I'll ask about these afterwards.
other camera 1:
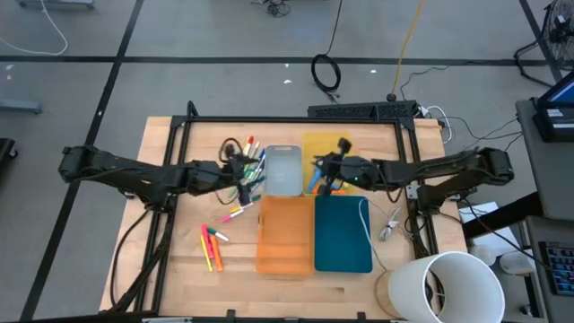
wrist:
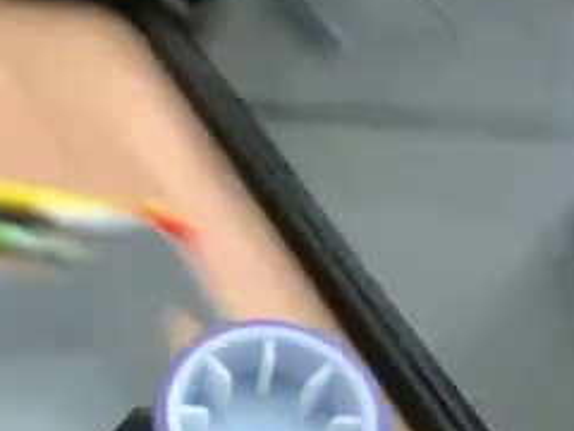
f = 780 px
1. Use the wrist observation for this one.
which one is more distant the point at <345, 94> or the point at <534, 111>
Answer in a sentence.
It's the point at <534, 111>.
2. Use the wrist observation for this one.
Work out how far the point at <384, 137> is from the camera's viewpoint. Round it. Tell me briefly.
Estimated at 9 ft.
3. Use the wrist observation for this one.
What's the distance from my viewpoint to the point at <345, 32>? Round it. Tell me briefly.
10 ft from the camera.
